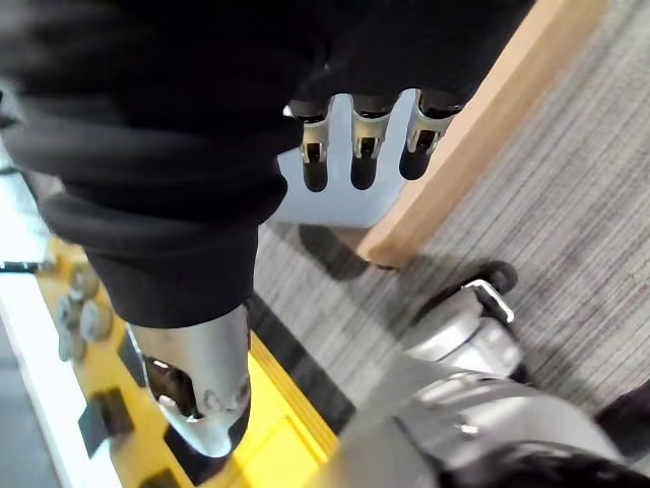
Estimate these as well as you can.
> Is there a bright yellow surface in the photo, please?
Yes, there is a bright yellow surface near the bottom left.
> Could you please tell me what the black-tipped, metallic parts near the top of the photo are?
They are fingers of a robotic hand.
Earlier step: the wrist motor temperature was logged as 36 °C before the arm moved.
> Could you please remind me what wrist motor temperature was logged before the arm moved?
The wrist motor temperature was logged as 36 °C.
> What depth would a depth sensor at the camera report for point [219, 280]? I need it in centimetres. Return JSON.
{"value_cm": 6.8}
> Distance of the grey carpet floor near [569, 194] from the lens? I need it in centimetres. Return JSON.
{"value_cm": 50.7}
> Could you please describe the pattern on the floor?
Thin, dark stripes
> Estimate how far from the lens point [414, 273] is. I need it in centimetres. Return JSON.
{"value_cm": 60.7}
